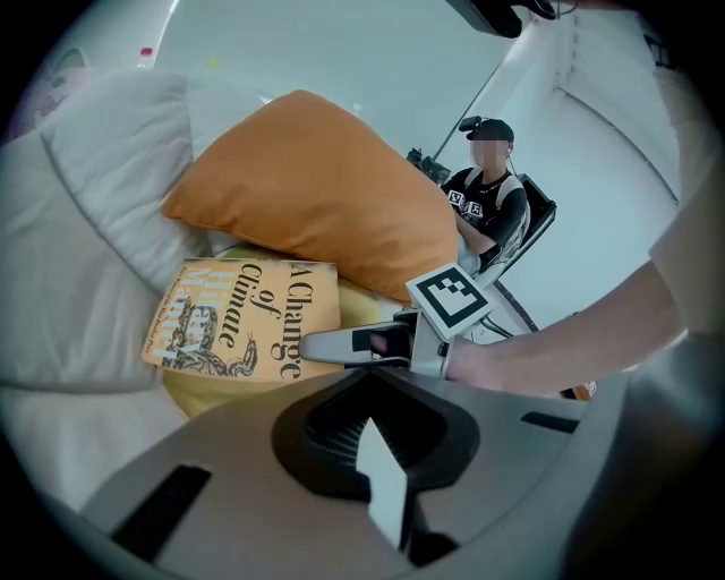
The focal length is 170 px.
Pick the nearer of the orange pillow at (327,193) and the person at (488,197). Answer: The orange pillow is closer.
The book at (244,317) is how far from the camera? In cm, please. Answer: Close to 16.0 cm.
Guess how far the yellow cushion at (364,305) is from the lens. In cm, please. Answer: 27.2 cm, roughly.
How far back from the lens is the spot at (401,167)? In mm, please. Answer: That's 276 mm.
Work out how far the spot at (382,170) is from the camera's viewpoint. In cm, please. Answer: Close to 24.3 cm.
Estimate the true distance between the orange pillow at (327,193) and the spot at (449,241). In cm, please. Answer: Around 24.3 cm.
